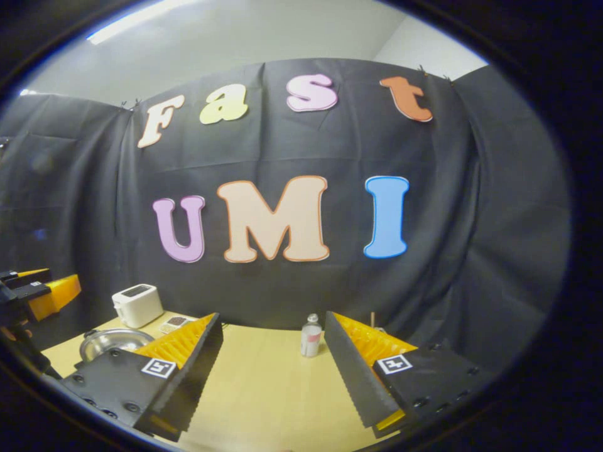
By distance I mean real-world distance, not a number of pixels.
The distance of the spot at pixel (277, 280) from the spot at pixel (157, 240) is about 55.1 cm.
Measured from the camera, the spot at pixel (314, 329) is 52.9 cm away.
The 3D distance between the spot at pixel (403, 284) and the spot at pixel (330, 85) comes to 87.8 cm.
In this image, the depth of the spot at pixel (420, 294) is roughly 66.0 cm.
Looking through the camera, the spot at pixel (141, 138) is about 66.4 cm away.
